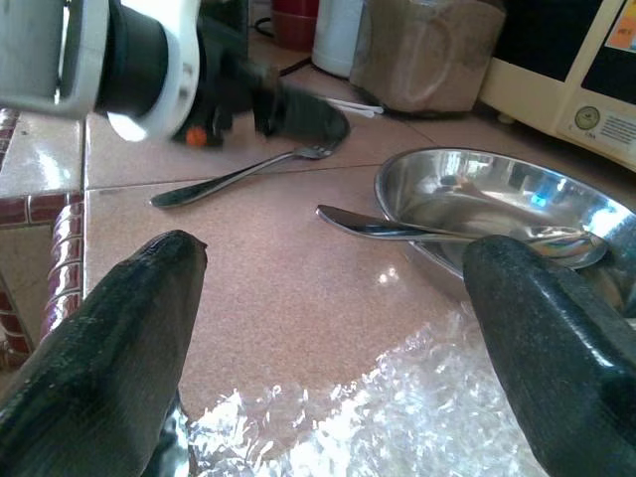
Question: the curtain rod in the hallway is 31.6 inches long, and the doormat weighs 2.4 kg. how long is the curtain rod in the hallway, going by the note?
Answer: the note says the curtain rod is 31.6 inches long.

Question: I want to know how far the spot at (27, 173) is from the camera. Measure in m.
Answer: ~0.251 metres

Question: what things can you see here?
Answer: metal bowl, metal utensils, bubble wrap, tiled counter, gripper fingers

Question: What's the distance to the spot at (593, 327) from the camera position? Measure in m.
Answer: ~0.060 metres

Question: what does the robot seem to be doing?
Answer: it looks like it's handling metal utensils around a bowl on a tiled counter.

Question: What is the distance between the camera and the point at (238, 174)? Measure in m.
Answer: ~0.270 metres

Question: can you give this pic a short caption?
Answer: gripper's view of a tiled kitchen counter

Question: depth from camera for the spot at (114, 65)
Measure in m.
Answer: ~0.158 metres

